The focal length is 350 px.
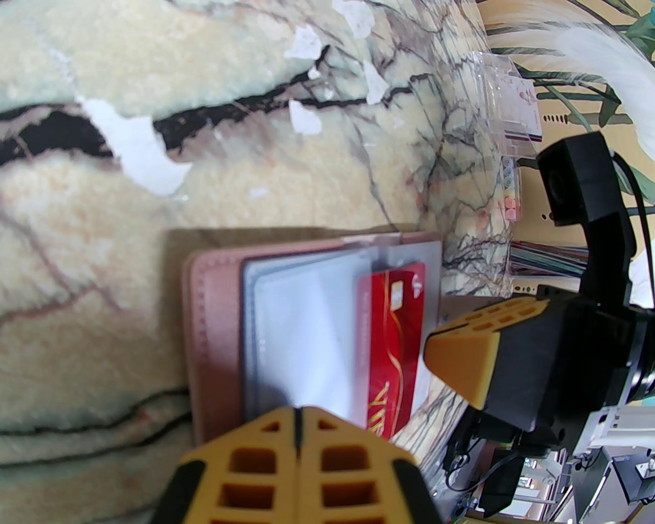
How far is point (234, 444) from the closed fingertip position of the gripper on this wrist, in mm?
25

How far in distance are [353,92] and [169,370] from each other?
118 mm

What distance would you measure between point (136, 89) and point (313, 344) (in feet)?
0.27

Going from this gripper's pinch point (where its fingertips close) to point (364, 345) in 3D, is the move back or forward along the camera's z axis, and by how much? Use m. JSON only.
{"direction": "forward", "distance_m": 0.025}

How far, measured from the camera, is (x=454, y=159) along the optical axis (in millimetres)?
221

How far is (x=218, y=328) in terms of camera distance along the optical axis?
0.08 meters

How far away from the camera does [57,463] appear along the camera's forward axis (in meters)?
0.05

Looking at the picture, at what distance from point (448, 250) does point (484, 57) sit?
308 millimetres

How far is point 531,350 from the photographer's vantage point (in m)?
0.11

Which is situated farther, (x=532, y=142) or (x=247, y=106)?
(x=532, y=142)

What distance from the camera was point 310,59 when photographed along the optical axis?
10.6 centimetres

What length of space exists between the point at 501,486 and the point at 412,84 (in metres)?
0.78

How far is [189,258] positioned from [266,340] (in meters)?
0.03

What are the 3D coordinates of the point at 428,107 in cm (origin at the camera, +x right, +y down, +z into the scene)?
(8.1, -8.8, 18.5)

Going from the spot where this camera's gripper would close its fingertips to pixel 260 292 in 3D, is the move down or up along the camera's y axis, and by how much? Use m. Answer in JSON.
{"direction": "up", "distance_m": 0.036}

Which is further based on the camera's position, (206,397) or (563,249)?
(563,249)

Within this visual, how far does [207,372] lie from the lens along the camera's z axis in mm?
75

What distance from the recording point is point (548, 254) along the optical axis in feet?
1.42

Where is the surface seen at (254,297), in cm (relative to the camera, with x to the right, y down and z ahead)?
(-1.0, 1.1, 8.1)

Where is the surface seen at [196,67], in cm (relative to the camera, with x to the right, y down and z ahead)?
(-2.6, -4.7, 7.5)

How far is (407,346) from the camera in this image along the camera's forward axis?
14.4 centimetres

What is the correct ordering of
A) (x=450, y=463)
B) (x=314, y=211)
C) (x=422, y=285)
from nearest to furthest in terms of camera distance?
1. (x=314, y=211)
2. (x=422, y=285)
3. (x=450, y=463)

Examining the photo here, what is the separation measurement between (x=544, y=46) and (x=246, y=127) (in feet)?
2.30

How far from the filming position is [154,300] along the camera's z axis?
72mm

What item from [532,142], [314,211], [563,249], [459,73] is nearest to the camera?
[314,211]

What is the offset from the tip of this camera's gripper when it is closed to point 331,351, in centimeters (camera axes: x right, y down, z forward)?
(1.6, -1.5, 1.1)

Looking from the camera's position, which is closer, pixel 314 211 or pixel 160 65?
pixel 160 65
